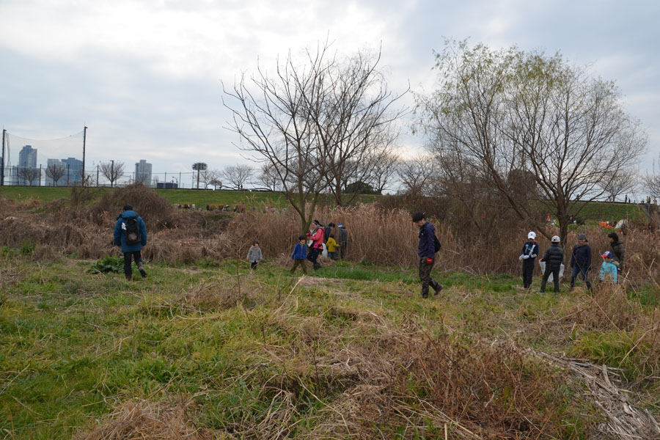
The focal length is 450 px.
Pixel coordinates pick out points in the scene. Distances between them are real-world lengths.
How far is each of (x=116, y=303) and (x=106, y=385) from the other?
2.99 m

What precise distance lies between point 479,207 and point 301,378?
12.2m

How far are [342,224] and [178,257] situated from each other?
5.44 metres

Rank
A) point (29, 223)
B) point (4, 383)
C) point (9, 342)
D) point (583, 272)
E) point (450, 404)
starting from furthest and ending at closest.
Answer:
1. point (29, 223)
2. point (583, 272)
3. point (9, 342)
4. point (4, 383)
5. point (450, 404)

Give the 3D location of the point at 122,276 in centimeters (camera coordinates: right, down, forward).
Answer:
(-435, 119, 951)

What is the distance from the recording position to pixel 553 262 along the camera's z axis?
996 cm

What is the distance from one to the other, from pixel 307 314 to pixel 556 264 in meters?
6.75

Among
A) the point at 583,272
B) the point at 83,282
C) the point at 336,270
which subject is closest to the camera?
the point at 83,282

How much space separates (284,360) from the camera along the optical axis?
4051mm

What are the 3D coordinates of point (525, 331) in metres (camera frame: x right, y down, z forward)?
(2.49, 1.42, 5.79)

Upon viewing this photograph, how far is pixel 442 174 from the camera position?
57.3 ft

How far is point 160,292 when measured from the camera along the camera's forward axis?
7.21 metres

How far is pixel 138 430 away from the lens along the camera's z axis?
289cm

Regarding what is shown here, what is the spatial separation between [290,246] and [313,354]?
1135 centimetres

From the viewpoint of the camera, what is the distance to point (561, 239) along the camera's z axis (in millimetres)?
13188

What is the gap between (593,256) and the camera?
13.8 m

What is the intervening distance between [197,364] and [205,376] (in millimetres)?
240

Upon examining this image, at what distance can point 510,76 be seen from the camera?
13.0 meters

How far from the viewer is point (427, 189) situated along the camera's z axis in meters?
22.2

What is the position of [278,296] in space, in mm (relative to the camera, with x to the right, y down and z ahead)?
(-698, 1035, 6137)

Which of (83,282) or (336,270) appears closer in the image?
(83,282)

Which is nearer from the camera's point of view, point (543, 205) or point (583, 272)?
point (583, 272)

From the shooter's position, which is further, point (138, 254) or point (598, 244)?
point (598, 244)
